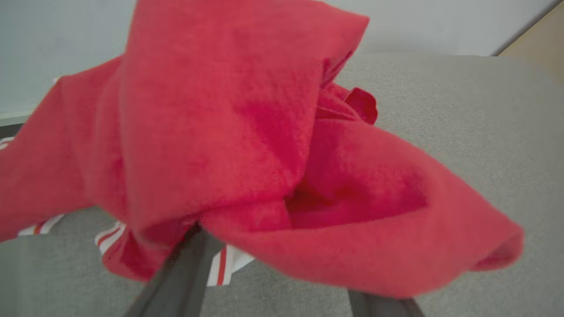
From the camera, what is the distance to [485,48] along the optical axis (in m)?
0.57

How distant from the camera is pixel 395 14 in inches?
17.31

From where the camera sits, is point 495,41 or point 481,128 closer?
point 481,128

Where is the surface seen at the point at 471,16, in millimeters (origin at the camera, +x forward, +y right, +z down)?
(475, 446, -373)

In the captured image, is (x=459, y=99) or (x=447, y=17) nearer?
(x=459, y=99)

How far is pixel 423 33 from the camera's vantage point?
494 mm

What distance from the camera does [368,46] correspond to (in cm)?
48.8

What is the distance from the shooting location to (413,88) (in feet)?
0.81

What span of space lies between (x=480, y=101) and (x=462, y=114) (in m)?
0.05

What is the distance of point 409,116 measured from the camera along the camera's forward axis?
21.6 centimetres

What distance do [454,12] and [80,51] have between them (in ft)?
2.47

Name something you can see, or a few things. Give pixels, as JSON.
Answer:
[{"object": "red cloth", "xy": [228, 132]}]

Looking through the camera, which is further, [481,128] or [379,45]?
[379,45]

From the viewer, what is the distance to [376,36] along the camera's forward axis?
470 millimetres

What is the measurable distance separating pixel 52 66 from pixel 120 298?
1.495 ft

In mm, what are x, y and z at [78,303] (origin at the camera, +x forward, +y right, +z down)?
(130, -129, 82)

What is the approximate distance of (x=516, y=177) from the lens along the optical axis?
198 mm

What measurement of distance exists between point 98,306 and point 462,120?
356 millimetres
